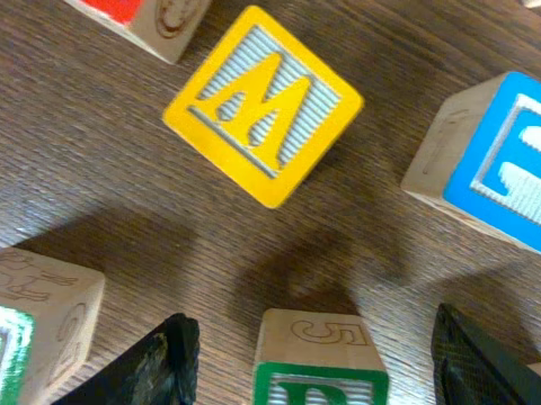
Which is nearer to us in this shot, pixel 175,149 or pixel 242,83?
pixel 242,83
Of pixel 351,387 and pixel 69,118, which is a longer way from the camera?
pixel 69,118
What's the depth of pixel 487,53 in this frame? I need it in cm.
10.0
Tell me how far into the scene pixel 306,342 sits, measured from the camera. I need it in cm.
9.0
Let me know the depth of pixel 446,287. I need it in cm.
10.7
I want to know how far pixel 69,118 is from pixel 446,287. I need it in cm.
12.2
